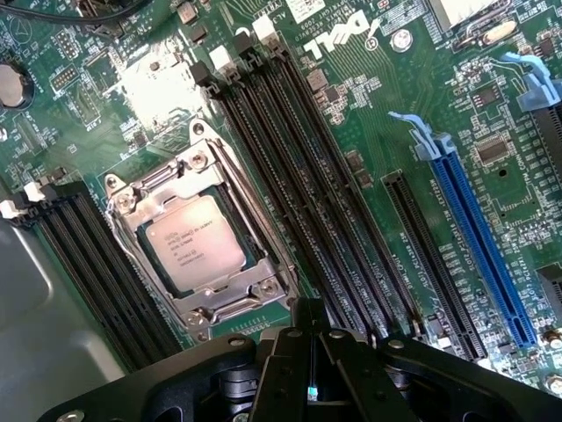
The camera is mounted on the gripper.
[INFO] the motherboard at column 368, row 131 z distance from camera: 15 cm
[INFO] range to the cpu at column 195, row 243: 17 cm
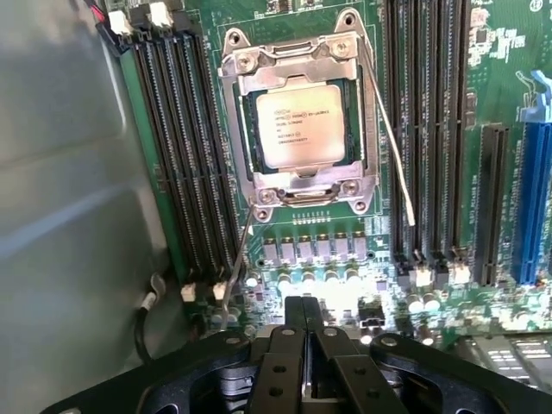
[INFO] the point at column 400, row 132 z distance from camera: 17 cm
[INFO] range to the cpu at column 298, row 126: 17 cm
